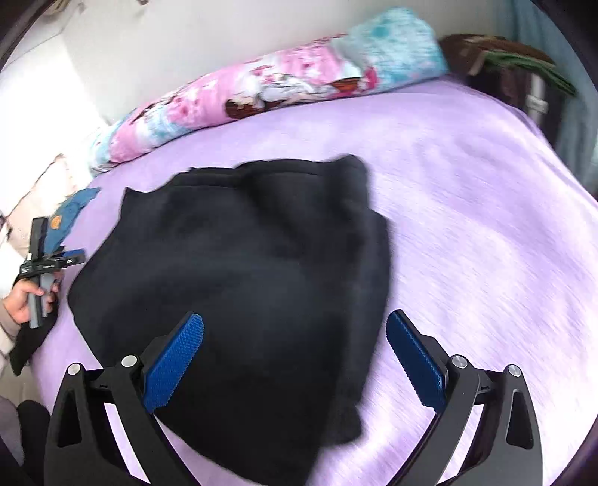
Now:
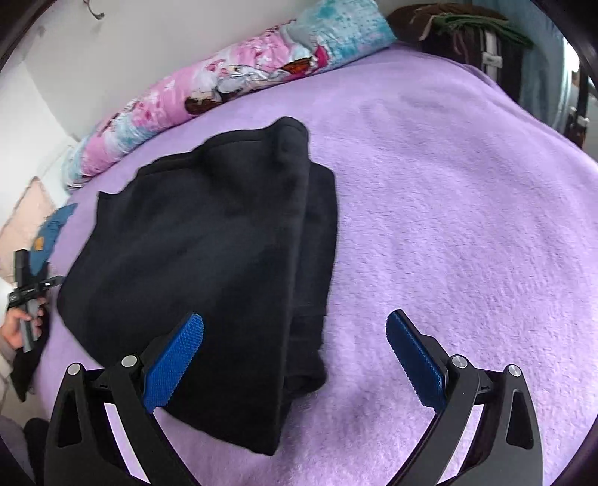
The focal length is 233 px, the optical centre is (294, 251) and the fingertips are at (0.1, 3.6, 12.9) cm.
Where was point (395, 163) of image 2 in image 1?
[449, 219]
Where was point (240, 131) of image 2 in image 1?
[297, 161]
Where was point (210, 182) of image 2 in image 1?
[257, 209]
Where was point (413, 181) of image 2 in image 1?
[466, 244]
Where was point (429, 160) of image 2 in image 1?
[482, 223]
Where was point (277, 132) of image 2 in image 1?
[340, 171]
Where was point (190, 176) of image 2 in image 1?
[233, 197]
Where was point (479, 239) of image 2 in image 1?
[518, 317]
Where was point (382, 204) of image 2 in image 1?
[435, 266]
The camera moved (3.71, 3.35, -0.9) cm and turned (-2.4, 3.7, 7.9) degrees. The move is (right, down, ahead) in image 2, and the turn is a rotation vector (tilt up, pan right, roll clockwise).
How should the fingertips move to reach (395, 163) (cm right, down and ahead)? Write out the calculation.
Same point in image 1: (449, 219)
Lens distortion: too large to triangulate
Depth by eye ≈ 23.1 cm
Right of the camera ≈ 11.4 cm
Down from the camera ≈ -9.9 cm
Offset = (right, down, depth) - fingertips = (11.4, -9.9, 23.1) - (0.1, 3.6, 12.9) = (11.3, -13.5, 10.2) cm
If I closed now, would that point be between the fingertips? no
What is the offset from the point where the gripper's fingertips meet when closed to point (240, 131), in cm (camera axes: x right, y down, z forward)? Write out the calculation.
Same point in image 1: (297, 161)
Lens distortion: too large to triangulate
Depth by eye ≈ 25.9 cm
Right of the camera ≈ -6.8 cm
Down from the camera ≈ -15.0 cm
Offset = (right, down, depth) - fingertips = (-6.8, -15.0, 25.9) - (0.1, 3.6, 12.9) = (-6.9, -18.6, 13.0) cm
If I closed now, would that point be between the fingertips? no
